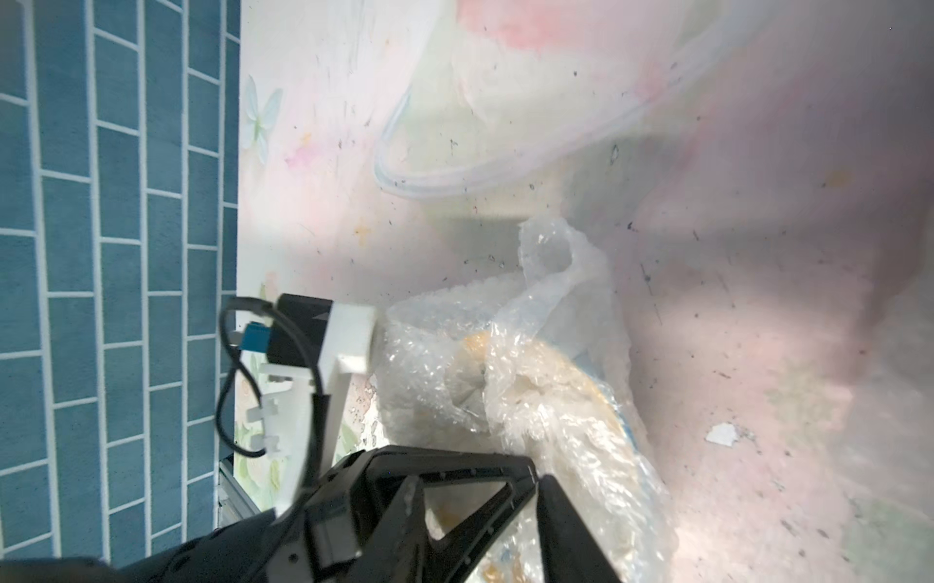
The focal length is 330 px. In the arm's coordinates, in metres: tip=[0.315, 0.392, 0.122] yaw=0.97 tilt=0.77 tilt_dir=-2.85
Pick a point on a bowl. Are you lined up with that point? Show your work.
Bowl: pixel (555, 389)
Spot straight below the gripper: (588, 393)
Gap right in the picture ≈ 0.004 m
Gap up in the picture ≈ 0.015 m
Picture right, in the arm's axes = (cos(yaw), sin(yaw)) = (cos(0.97), sin(0.97)) = (0.565, 0.825)
Picture up, in the arm's axes = (-sin(yaw), cos(yaw)) = (-0.825, 0.565)
Move = gap right × picture right + gap up × picture up = 0.004 × (0.565, 0.825) + 0.015 × (-0.825, 0.565) = (-0.010, 0.012) m
New position = tip + move = (0.315, 0.392) + (-0.010, 0.012) = (0.305, 0.404) m
Distance to move = √((-0.010)² + 0.012²) = 0.016 m
Lined up (within 0.02 m)? 0.016 < 0.02, so yes
